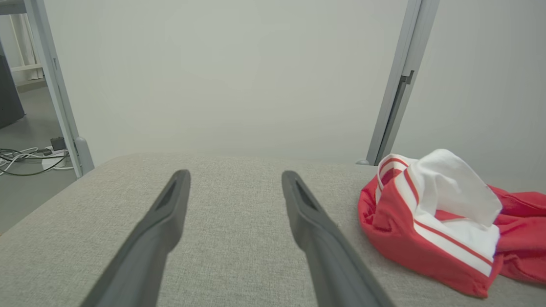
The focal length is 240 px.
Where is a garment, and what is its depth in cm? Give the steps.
Position in the image: (464, 230)
Endpoints: (440, 281), (483, 182)
Apparent size = sqrt((483 - 440)**2 + (281 - 182)**2) = 108 px
True size ~ 9.6 cm
Distance = focal length * true size / apparent size = 240 * 9.6 / 108 = 21.3 cm
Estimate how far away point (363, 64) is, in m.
0.605
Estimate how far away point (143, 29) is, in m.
0.644
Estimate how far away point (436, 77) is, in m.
0.592
